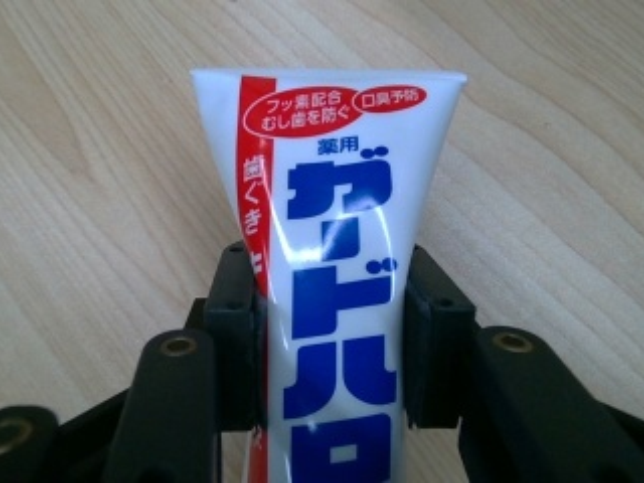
(1) Give an estimate of the distance between the spot at pixel (339,391) and the spot at pixel (351,323). Report lengths in centimetres.
Solution: 1.3cm
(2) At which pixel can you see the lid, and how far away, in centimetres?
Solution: not found
